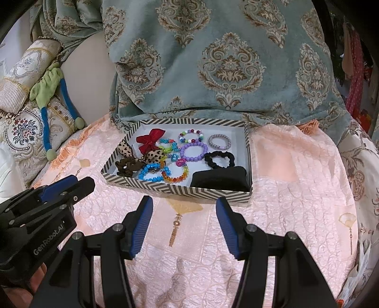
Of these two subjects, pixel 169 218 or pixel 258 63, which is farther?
pixel 258 63

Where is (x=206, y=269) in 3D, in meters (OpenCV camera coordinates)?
(0.034, 0.154, 0.165)

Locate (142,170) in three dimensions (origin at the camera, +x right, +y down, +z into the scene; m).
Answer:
(-0.092, 0.020, 0.323)

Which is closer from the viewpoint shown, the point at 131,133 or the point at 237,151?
the point at 237,151

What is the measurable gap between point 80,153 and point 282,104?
71.2 cm

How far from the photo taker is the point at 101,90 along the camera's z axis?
22.12 inches

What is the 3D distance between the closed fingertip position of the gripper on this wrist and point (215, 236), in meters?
0.121

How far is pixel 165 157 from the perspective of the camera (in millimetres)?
322

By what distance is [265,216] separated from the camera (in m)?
0.208

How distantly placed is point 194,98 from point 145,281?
46.6cm

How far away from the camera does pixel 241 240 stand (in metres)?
0.068

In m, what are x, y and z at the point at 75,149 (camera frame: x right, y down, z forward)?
(-0.426, -0.048, 0.462)

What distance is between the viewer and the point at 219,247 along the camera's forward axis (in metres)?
0.188

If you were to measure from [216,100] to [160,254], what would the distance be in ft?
1.345

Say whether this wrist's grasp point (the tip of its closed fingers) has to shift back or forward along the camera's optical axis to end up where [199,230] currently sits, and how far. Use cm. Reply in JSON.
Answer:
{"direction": "forward", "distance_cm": 8.6}

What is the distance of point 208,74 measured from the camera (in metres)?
0.371

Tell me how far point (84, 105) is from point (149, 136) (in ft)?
1.934

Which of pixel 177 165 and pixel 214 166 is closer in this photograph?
pixel 214 166

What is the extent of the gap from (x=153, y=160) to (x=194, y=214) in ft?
0.507

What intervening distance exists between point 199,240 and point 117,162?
239mm

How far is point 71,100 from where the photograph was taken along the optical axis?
0.630m

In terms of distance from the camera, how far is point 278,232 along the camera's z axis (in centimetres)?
18.0

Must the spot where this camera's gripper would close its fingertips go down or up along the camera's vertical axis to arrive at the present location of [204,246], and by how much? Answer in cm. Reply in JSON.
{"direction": "down", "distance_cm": 9.3}

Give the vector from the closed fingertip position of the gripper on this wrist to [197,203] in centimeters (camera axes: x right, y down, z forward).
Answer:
(2.5, 4.0, 12.5)

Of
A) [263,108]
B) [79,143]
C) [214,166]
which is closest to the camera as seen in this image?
[214,166]

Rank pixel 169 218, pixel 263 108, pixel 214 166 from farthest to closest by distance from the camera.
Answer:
pixel 263 108
pixel 214 166
pixel 169 218

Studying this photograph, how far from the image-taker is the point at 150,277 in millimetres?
164
